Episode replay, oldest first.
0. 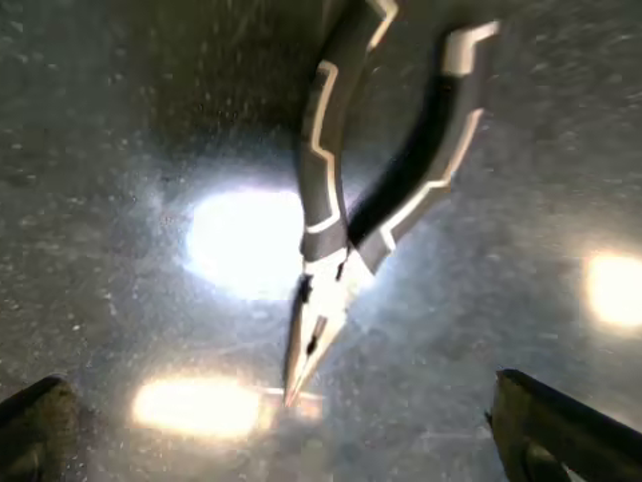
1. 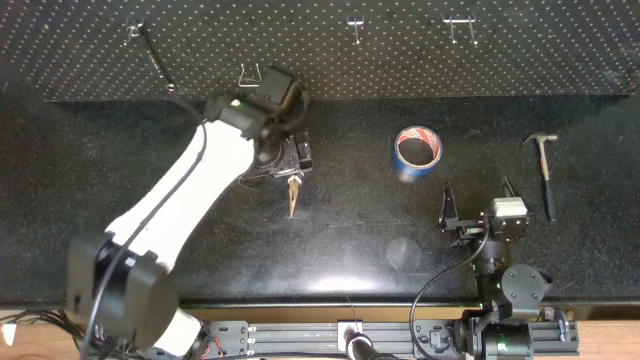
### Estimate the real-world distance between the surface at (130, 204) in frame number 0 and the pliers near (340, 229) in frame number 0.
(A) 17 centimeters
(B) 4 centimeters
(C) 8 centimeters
C

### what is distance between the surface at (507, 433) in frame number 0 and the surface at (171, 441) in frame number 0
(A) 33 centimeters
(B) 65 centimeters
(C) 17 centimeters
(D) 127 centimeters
C

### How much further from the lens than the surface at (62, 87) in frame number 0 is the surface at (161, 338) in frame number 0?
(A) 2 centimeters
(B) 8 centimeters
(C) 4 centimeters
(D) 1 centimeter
C

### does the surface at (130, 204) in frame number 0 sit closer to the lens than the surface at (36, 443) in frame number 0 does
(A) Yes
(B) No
B

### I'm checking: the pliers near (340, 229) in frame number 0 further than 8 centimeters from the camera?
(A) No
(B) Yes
B

